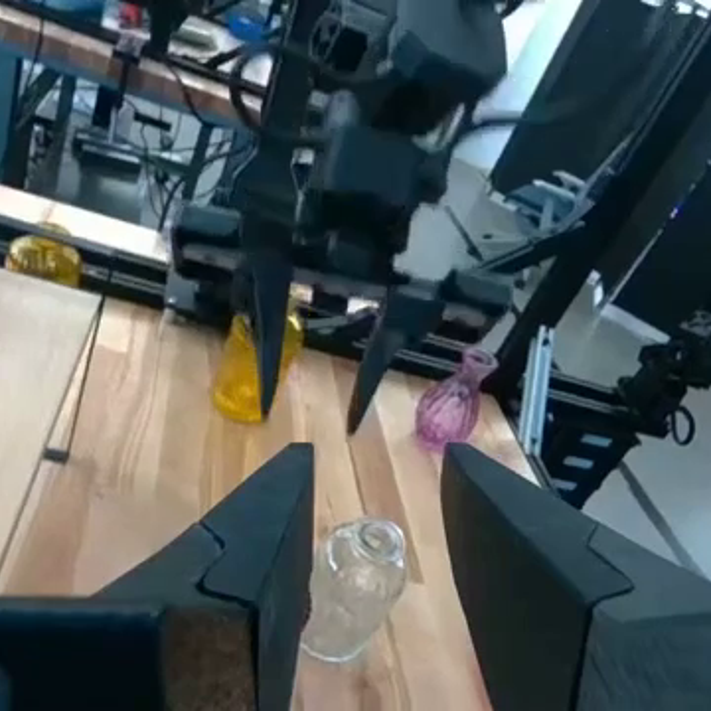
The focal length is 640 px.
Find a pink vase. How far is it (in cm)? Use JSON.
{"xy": [449, 403], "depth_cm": 65.7}
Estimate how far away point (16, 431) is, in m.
0.293
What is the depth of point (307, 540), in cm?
8.8
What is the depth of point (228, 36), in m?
2.283
